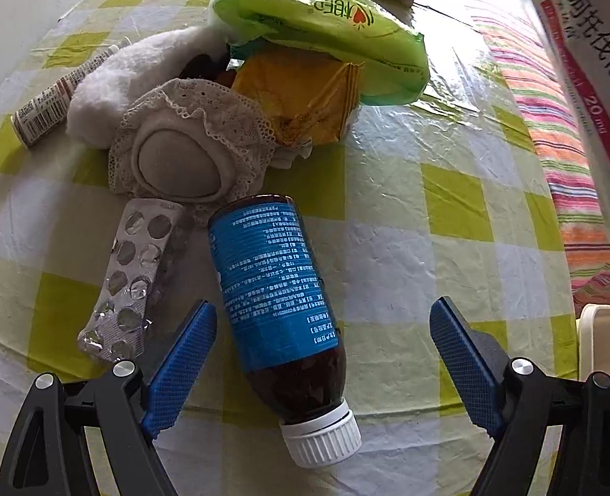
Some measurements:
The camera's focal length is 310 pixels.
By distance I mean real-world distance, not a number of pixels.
Prompt: Now find how far the spot at pixel (182, 38) is from the spot at pixel (367, 75).
Response: Approx. 0.10m.

Prompt: how far behind the spot at pixel (90, 357), depth-wise, is the spot at pixel (279, 174)?
Response: Approx. 0.06m.

Prompt: Taking depth into account, what's the distance between the spot at pixel (195, 91) and the spot at pixel (279, 174)?
Response: Approx. 0.07m.

Prompt: Between the spot at pixel (232, 377) and the spot at pixel (90, 357), how far is it?
Response: Approx. 0.07m.

Prompt: Compute the depth of the spot at pixel (367, 75) in camera coordinates.
Response: Approx. 0.15m.

Prompt: Let me know the depth of the spot at pixel (146, 43).
Response: Approx. 0.13m.

Prompt: How far does the camera sit from the spot at pixel (195, 91)?
Response: Approx. 0.12m.

